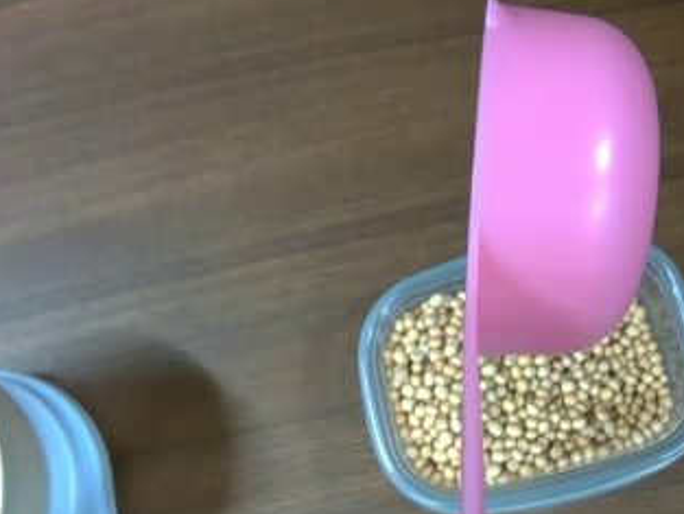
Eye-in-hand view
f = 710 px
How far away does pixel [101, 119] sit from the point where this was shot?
Its depth is about 50.6 cm.
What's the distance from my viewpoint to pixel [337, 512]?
Around 38.9 cm.
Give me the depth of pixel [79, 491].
Somewhere near 39.8 cm.
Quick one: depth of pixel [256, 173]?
46.6 cm, roughly.
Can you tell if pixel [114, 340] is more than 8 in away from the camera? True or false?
true
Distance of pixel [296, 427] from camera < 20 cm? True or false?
false
